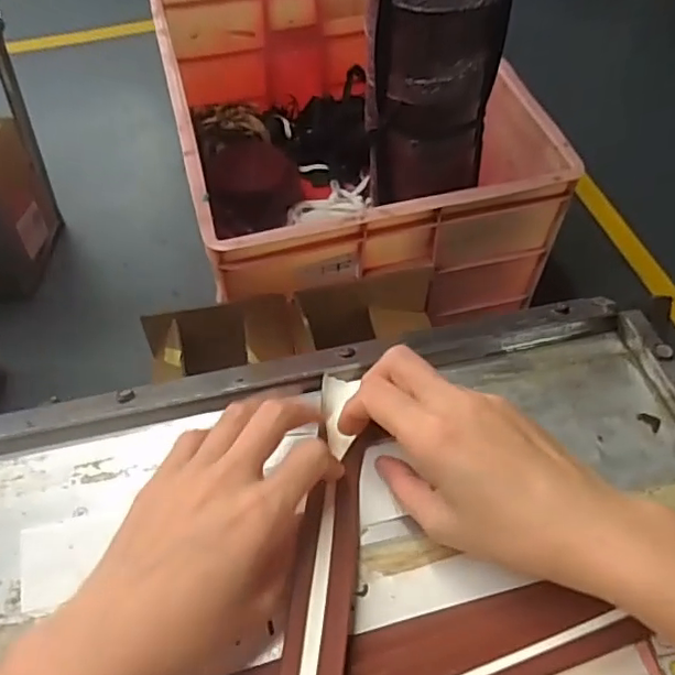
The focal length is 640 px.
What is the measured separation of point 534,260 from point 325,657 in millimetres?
1025

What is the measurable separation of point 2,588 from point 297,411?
18.3cm

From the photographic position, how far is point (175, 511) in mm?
284

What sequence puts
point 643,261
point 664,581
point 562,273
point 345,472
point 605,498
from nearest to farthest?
point 664,581 → point 605,498 → point 345,472 → point 643,261 → point 562,273

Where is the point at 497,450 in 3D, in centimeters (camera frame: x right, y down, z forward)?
(7.4, 5.3, 29.5)

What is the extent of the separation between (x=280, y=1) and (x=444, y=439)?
1554mm

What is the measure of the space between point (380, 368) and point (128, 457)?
0.532 feet

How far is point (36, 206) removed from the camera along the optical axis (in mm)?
1525

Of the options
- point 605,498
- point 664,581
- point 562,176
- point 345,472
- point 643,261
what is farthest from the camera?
point 643,261

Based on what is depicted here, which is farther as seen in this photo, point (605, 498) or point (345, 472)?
point (345, 472)

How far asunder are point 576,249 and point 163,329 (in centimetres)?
129.0

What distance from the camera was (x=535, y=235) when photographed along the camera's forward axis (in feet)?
3.776

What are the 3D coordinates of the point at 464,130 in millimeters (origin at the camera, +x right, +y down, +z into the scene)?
(193, -315, 993)

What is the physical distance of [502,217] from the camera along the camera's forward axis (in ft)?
3.530

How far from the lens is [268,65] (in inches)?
66.23

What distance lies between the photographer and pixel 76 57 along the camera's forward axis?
1919 mm

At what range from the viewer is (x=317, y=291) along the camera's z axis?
3.587ft

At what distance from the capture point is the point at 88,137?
2011 mm

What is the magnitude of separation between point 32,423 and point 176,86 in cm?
99.6

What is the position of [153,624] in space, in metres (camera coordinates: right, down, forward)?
(-0.074, 0.115, 0.248)

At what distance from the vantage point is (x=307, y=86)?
173.2 centimetres

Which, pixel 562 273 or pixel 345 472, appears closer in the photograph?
pixel 345 472

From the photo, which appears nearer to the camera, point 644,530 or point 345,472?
point 644,530
